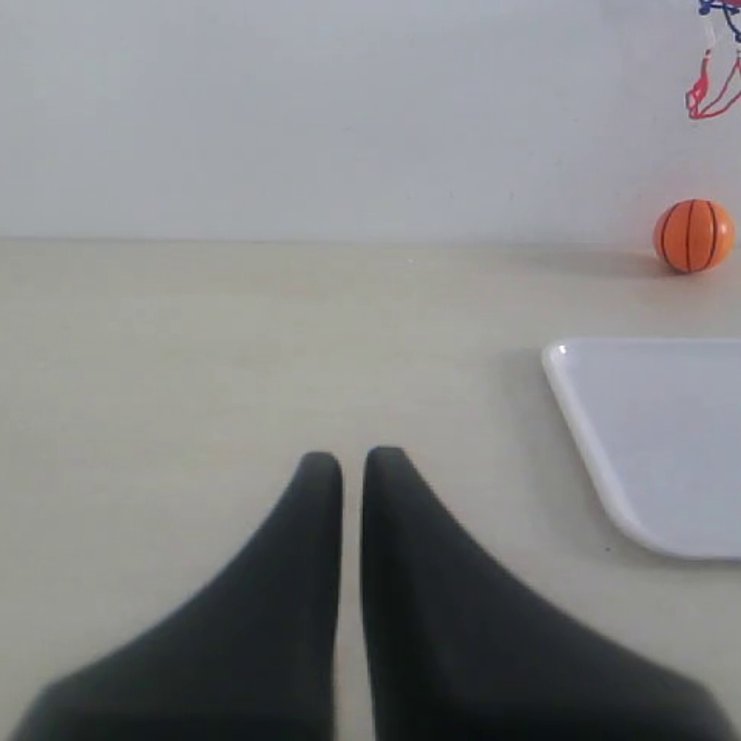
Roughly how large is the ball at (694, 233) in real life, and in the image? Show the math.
True size ≈ 6.0 cm
Edges: (694, 199), (694, 272)
Apparent size = 272 − 199 = 73 px
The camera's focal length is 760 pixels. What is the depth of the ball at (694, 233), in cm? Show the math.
Distance = focal length × true size / apparent size = 760 × 6.0 / 73 = 62.5 cm
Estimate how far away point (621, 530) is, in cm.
38.5
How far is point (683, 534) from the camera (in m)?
0.381
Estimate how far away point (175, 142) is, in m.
0.651
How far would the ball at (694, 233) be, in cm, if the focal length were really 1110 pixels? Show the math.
Distance = focal length × true size / apparent size = 1110 × 6.0 / 73 = 91.2 cm
